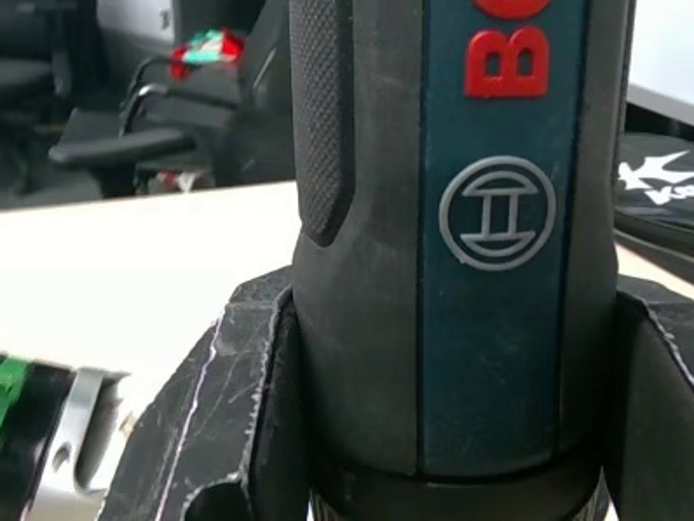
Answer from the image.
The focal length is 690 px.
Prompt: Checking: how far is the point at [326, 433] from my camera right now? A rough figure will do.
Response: about 8 centimeters

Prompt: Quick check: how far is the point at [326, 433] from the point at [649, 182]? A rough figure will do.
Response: about 64 centimeters

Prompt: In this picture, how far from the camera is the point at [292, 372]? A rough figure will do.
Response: about 7 centimeters

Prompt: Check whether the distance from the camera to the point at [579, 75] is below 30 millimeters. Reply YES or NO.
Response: NO

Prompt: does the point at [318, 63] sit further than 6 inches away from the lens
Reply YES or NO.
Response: NO

